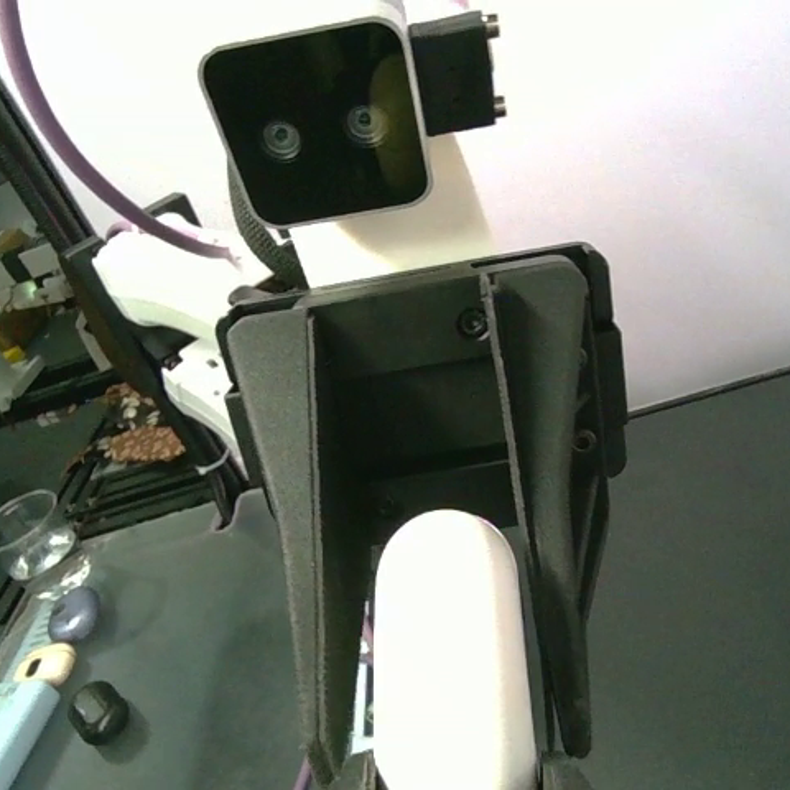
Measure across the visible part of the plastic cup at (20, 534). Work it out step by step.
Real size ≈ 8.2 cm
Opposite edges: (4, 503), (40, 572)
Apparent size = √((40 - 4)² + (572 - 503)²) = 78 px
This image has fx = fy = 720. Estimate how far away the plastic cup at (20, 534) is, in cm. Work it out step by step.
Distance = focal length · real size / apparent size = 720 · 8.2 / 78 = 75.7 cm
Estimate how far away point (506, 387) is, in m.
0.138
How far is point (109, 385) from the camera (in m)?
1.174
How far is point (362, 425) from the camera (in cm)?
16.1
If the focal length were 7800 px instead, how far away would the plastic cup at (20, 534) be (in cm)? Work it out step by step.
Distance = focal length · real size / apparent size = 7800 · 8.2 / 78 = 820.0 cm
